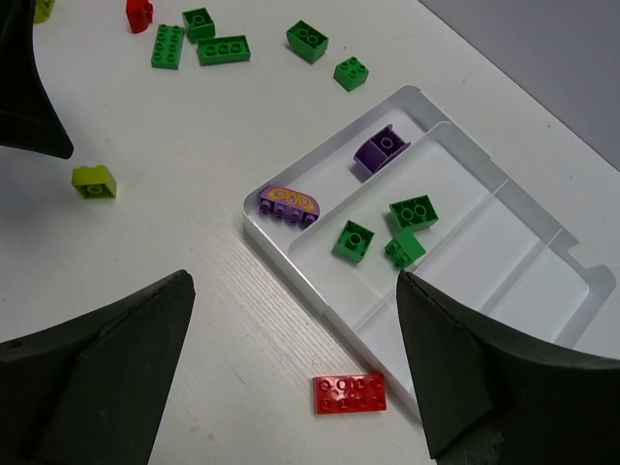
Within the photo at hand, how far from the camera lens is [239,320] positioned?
37.1 cm

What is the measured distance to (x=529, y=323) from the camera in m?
0.410

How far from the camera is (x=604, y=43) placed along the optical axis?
44.2cm

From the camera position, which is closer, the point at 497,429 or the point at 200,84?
the point at 497,429

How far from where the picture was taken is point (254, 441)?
1.098 ft

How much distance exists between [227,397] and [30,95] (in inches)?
11.34

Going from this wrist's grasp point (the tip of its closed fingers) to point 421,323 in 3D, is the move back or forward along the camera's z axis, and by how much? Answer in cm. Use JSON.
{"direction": "back", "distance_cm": 3.0}

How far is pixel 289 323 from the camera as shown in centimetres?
37.7

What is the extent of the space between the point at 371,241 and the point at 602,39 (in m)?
0.364

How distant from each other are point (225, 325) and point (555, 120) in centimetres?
52.2

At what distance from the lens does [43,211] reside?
0.383 m

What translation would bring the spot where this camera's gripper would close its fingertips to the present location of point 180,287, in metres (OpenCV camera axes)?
(-0.041, 0.001, -0.012)

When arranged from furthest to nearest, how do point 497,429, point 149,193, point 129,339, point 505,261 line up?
point 505,261
point 149,193
point 129,339
point 497,429

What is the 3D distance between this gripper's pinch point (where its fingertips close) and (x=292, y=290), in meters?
0.243

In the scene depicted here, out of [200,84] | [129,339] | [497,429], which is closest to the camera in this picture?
[497,429]

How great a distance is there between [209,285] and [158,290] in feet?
0.877

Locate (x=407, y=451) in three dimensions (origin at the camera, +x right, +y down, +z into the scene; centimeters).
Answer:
(9.0, 19.8, 34.9)

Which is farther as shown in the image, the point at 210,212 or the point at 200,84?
the point at 200,84

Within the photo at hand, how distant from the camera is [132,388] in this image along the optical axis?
0.328 ft

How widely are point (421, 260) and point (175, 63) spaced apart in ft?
1.238

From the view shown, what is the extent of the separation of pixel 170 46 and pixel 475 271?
0.455 metres

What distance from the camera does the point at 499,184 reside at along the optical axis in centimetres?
44.9

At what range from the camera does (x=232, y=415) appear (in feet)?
1.116

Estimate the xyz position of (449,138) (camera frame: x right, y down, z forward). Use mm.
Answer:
(170, -123, 464)

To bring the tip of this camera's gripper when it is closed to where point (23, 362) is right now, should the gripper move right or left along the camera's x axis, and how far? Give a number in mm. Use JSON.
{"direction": "left", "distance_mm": 42}

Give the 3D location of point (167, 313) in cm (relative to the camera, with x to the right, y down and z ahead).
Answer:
(-4.7, 2.5, 12.4)
